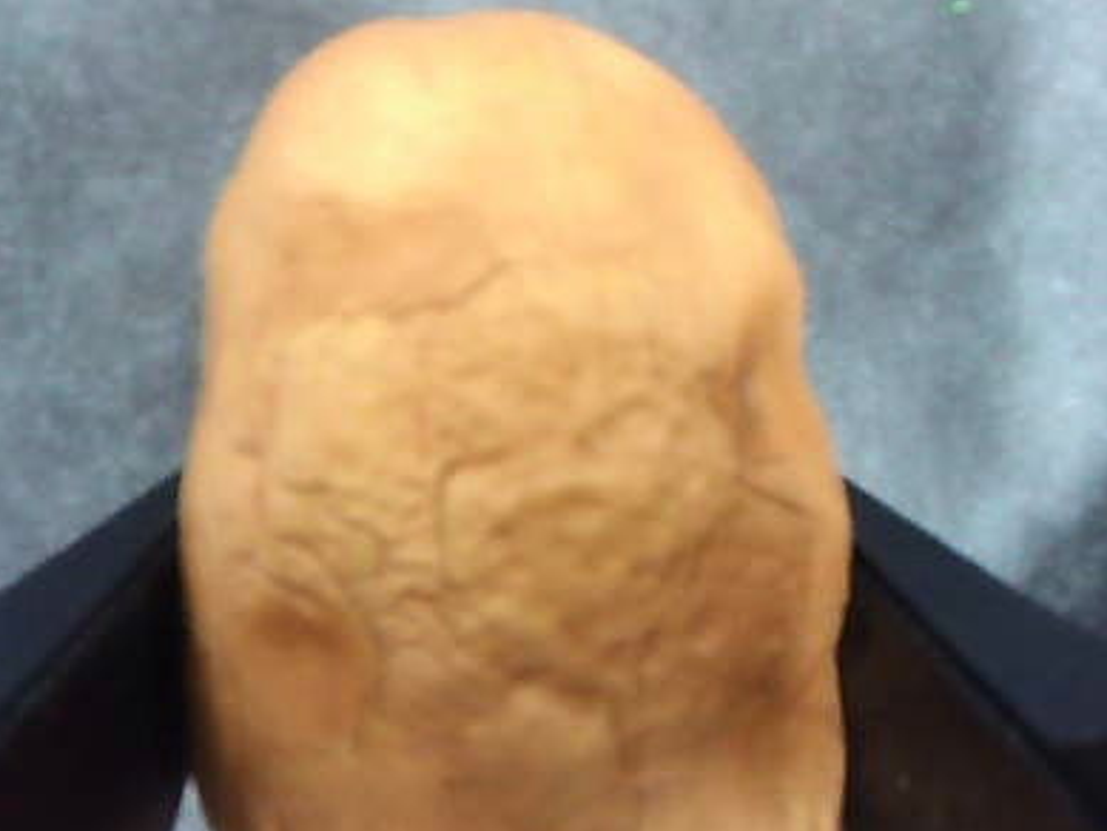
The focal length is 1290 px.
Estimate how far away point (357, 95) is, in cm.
9.6
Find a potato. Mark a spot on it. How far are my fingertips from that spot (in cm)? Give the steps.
Where the fingertips would meet: at (498, 487), depth: about 13.3 cm
Potato: at (507, 485), depth: about 8.4 cm
Forward = object depth - fingertip depth = 8.4 - 13.3 = -4.9 cm
Right of the fingertips: about 0.1 cm
Down from the fingertips: about -1.0 cm
Total distance = sqrt(forward^2 + right^2 + down^2) = sqrt((-4.9)^2 + 0.1^2 + (-1.0)^2) = 5.0 cm
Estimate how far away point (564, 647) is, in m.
0.084
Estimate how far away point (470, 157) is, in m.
0.091
